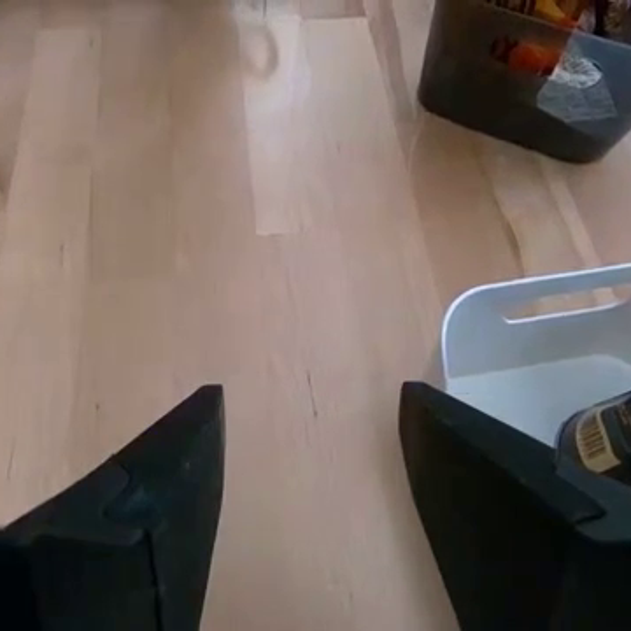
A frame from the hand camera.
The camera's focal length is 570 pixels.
Question: The white tray at (530, 367) is to the right of the end effector, true? (Y/N)
Answer: Y

Question: After a 30 centimeters push forward along its pointing axis, is the end effector still shy of the white tray at (530, 367)? (Y/N)
Answer: N

